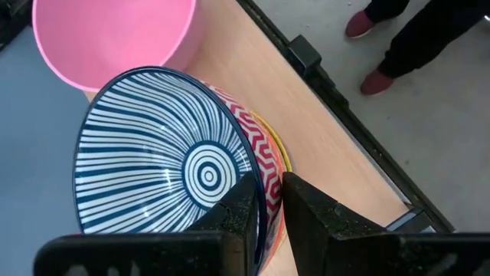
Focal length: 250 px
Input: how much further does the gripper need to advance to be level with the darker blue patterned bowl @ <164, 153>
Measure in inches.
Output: About 1.9 in.
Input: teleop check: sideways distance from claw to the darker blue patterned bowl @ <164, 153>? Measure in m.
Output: Looks like 0.063 m left.
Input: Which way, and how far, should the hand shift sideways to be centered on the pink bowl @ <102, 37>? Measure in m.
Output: 0.155 m left to line up with the pink bowl @ <102, 37>.
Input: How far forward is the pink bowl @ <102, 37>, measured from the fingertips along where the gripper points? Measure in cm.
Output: About 17.0 cm.
